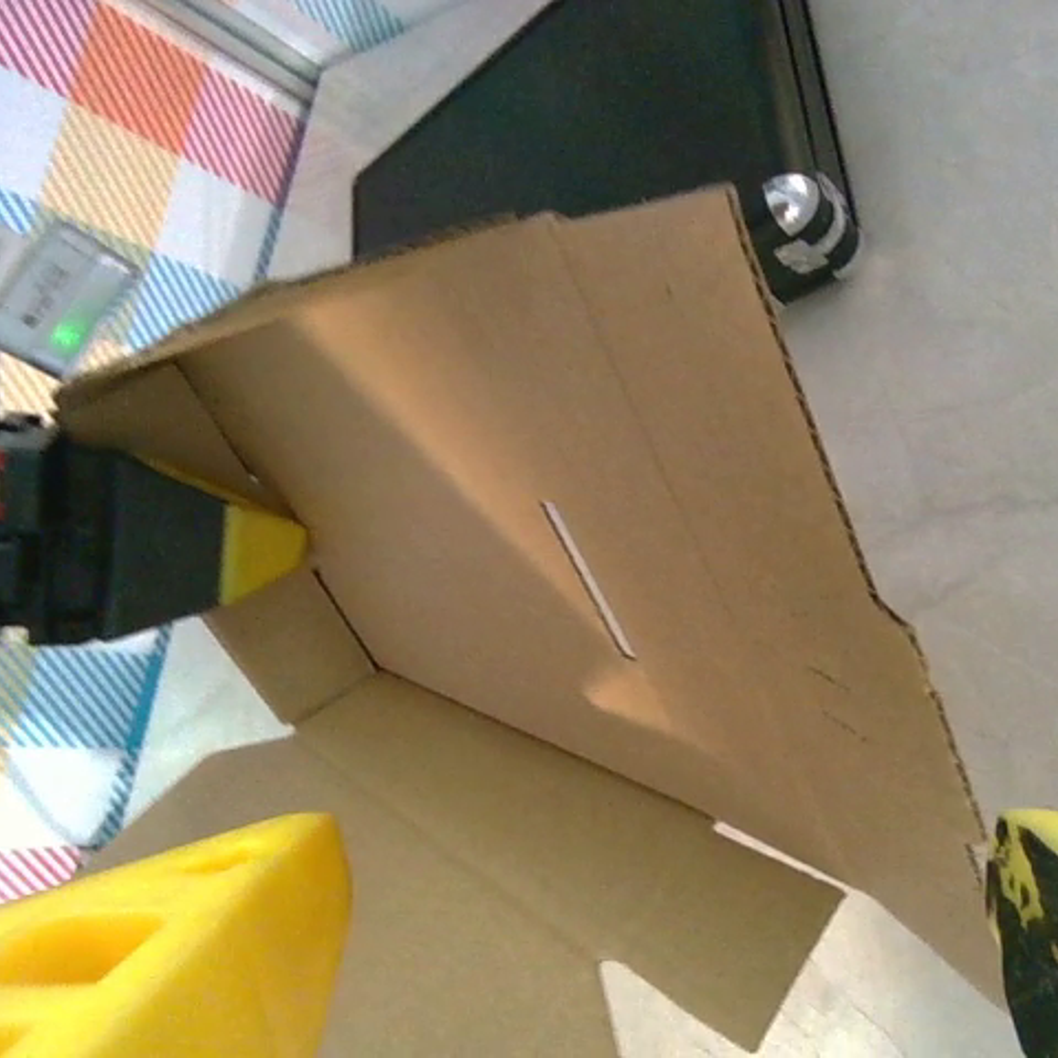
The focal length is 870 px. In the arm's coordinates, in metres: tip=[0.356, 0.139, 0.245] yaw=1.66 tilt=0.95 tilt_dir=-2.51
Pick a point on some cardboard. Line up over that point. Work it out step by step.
Cardboard: at (530, 530)
Spot straight below the gripper: (897, 840)
Offset right in the picture ~ -0.066 m
Offset up in the picture ~ 0.061 m
Picture right, in the arm's axes = (cos(yaw), sin(yaw)) = (cos(1.66), sin(1.66)) = (-0.089, 0.996)
Picture up, in the arm's axes = (-sin(yaw), cos(yaw)) = (-0.996, -0.089)
Move = offset right * picture right + offset up * picture up = -0.066 * (-0.089, 0.996) + 0.061 * (-0.996, -0.089) = (-0.055, -0.071) m
New position = tip + move = (0.356, 0.139) + (-0.055, -0.071) = (0.301, 0.068) m
Distance to move = sqrt((-0.055)**2 + (-0.071)**2) = 0.090 m
Lined up already (within 0.02 m)? 0.090 >= 0.02, so no
